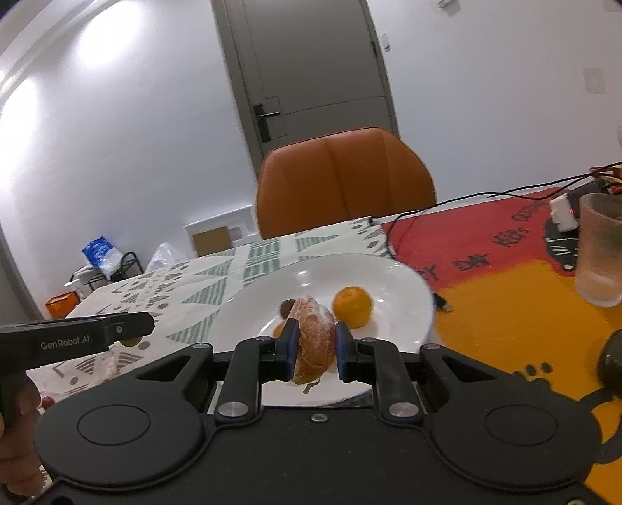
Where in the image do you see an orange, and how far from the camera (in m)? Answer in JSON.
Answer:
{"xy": [352, 306], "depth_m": 0.252}

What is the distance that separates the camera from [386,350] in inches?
3.54

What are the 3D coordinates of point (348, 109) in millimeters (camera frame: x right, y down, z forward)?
(166, -840, 1505)

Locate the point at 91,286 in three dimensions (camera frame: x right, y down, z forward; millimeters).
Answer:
(-1715, 224, 1678)

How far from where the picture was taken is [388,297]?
0.271 metres

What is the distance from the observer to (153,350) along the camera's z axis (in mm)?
298

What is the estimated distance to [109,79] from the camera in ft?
4.047

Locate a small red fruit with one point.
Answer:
(46, 402)

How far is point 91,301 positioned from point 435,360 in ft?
2.242

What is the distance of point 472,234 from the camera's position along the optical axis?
0.393m

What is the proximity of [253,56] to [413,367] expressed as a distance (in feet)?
5.757

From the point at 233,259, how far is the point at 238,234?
1.291 meters

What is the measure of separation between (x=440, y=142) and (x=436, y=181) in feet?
0.716

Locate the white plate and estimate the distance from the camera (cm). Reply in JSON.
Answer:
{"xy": [404, 287], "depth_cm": 26.2}

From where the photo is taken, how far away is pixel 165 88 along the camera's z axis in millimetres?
1340

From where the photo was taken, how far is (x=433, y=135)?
1168 millimetres

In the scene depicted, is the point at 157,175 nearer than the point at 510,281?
No

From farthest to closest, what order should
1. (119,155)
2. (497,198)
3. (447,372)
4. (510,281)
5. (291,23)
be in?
(119,155), (291,23), (497,198), (510,281), (447,372)

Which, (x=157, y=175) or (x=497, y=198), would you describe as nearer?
(x=497, y=198)

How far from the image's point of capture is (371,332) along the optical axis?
0.251 m
